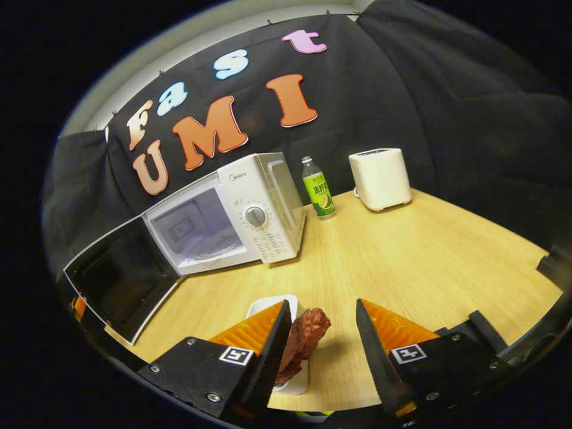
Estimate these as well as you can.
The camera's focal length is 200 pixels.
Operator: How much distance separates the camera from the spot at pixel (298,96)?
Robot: 64.8 cm
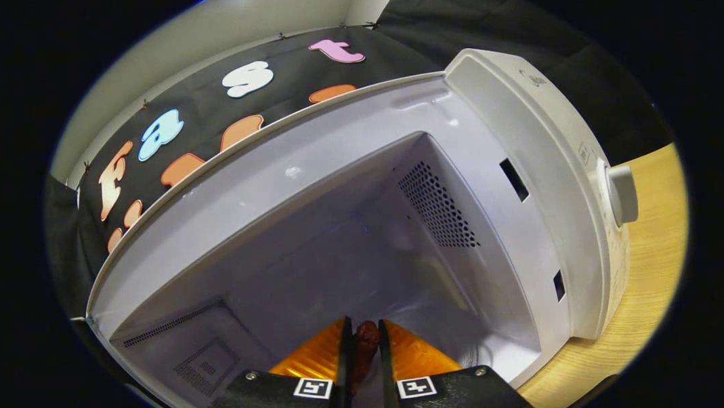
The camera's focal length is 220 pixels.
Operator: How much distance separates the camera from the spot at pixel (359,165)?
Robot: 7.5 cm
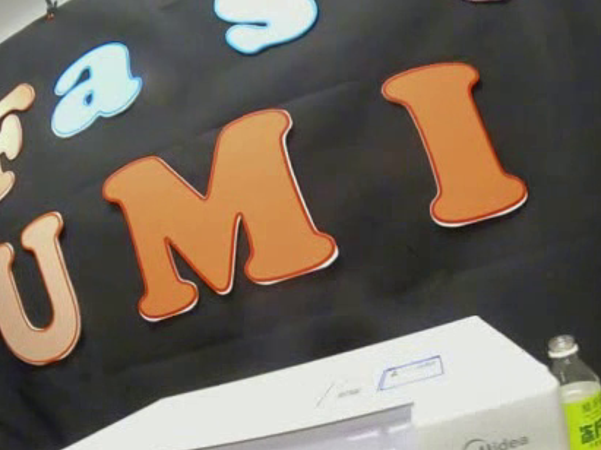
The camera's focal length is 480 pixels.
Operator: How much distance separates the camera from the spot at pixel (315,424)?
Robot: 24.9 cm
